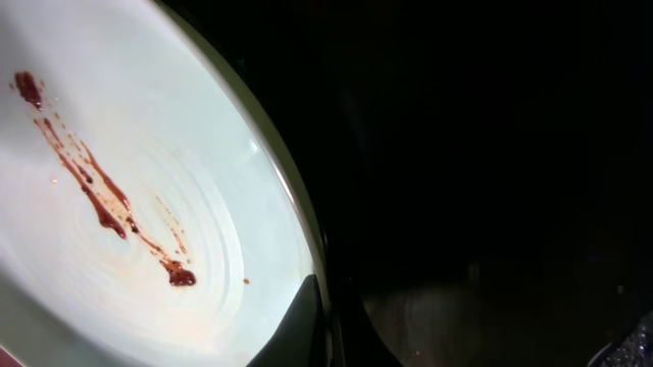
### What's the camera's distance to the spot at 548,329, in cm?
Maybe 8.5 cm.

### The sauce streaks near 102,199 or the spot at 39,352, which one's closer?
Looks like the sauce streaks near 102,199.

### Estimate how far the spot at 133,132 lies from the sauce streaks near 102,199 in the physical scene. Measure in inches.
Close to 1.3 in.

